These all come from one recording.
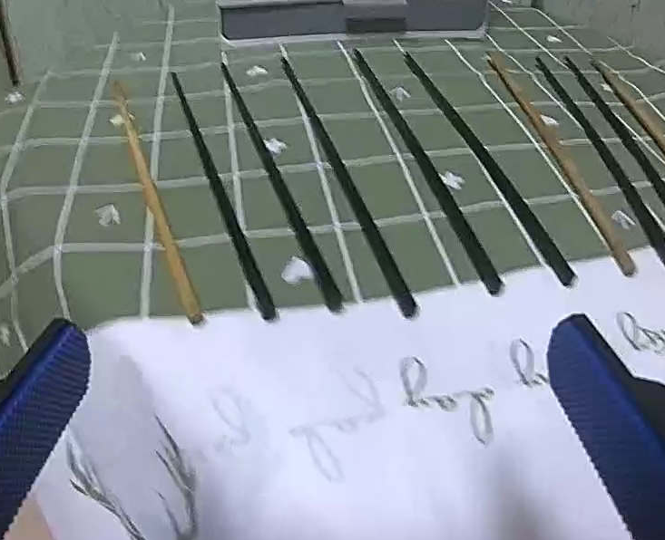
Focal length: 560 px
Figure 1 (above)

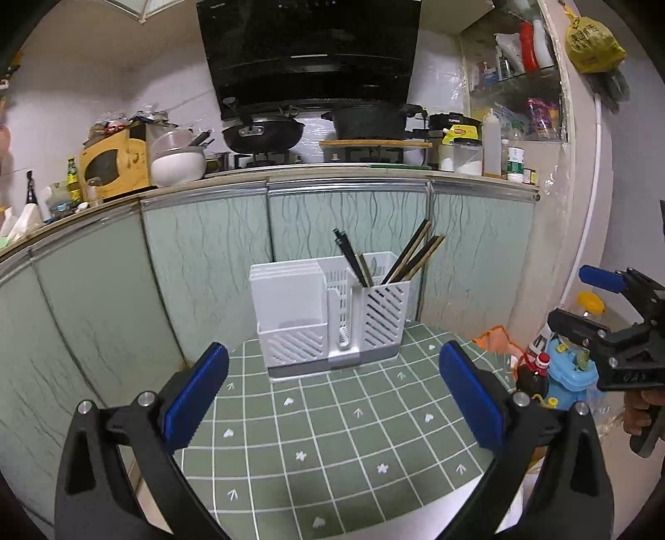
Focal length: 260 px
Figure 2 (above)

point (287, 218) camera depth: 27.0 inches
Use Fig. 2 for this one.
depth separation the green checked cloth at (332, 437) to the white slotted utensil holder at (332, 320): 3.1 inches
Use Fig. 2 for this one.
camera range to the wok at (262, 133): 29.3 inches
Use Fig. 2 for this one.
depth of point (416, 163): 43.8 inches
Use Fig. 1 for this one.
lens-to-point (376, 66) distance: 16.1 inches
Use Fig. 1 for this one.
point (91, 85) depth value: 14.9 inches
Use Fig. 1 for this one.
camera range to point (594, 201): 12.0 inches
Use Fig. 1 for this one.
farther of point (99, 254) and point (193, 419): Point (99, 254)
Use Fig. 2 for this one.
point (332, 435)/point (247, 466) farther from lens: Point (332, 435)
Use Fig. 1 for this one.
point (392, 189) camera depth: 12.1 inches
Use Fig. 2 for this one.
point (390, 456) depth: 10.6 inches
